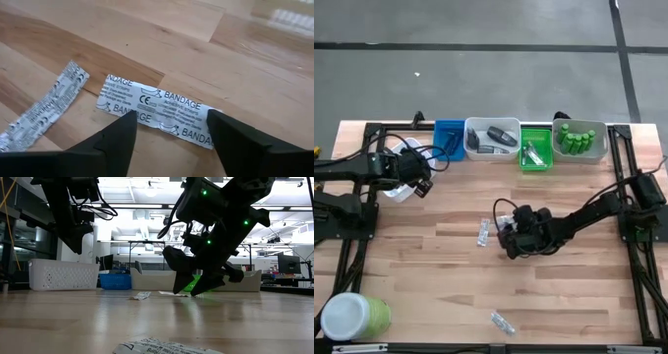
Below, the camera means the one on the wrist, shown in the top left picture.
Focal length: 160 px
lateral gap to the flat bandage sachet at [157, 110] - Left: 13 millimetres
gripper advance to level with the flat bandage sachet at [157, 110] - 7 millimetres
